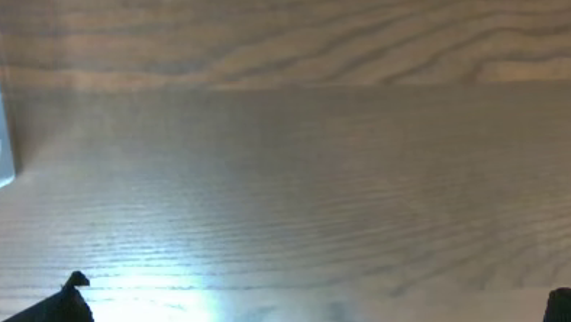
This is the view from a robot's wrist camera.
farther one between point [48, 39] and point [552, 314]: Point [48, 39].
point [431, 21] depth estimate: 0.375 m.
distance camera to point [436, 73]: 0.379 m.
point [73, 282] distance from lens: 0.391 m.
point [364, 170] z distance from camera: 0.387 m.
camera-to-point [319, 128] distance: 0.382 m.
